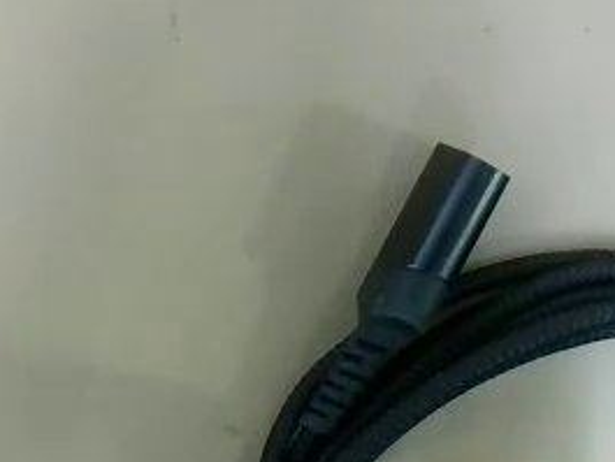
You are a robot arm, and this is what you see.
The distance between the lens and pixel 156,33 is 0.147 m.
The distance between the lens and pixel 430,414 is 0.157 m.
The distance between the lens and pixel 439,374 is 0.145 m.
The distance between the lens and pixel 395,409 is 0.145 m.
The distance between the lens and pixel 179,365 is 0.153 m.
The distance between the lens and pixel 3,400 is 0.151 m.
